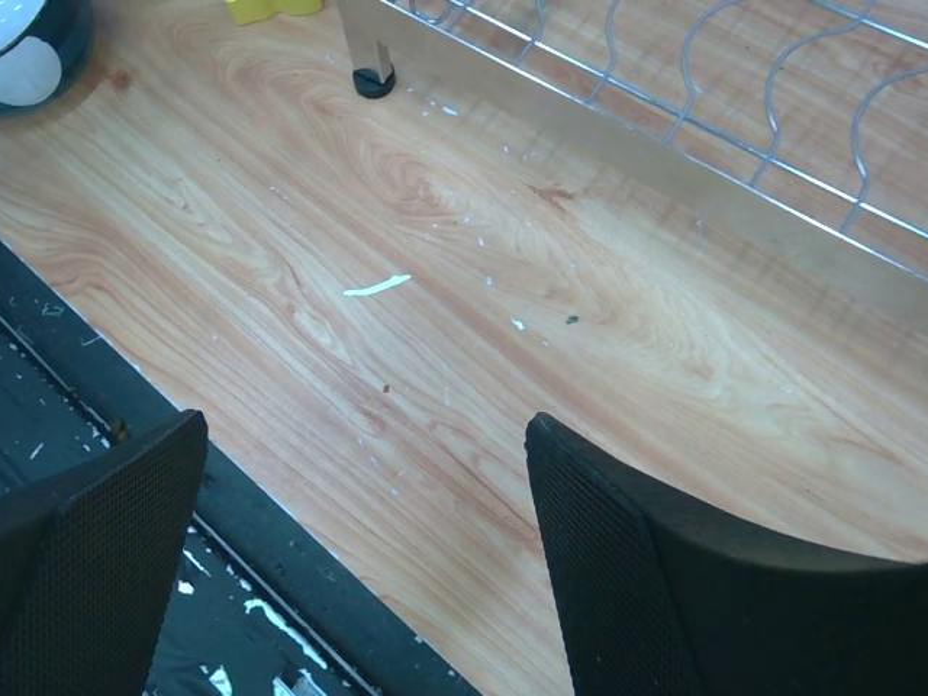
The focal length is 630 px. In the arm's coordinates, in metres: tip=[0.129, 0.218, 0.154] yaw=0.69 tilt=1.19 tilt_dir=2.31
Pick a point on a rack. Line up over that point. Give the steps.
Rack: at (806, 115)
Spot straight below the gripper: (417, 485)
Offset right in the picture ≈ 0.199 m
Offset up in the picture ≈ 0.180 m
Picture right, in the arm's axes = (cos(yaw), sin(yaw)) = (cos(0.69), sin(0.69)) = (0.771, 0.637)
Picture up, in the arm's axes = (-sin(yaw), cos(yaw)) = (-0.637, 0.771)
Move = offset right · picture right + offset up · picture up = 0.199 · (0.771, 0.637) + 0.180 · (-0.637, 0.771) = (0.039, 0.266) m
New position = tip + move = (0.129, 0.218) + (0.039, 0.266) = (0.168, 0.484) m
Distance to move = √(0.039² + 0.266²) = 0.269 m
Lined up before moving (within 0.02 m)? 0.269 ≥ 0.02, so no
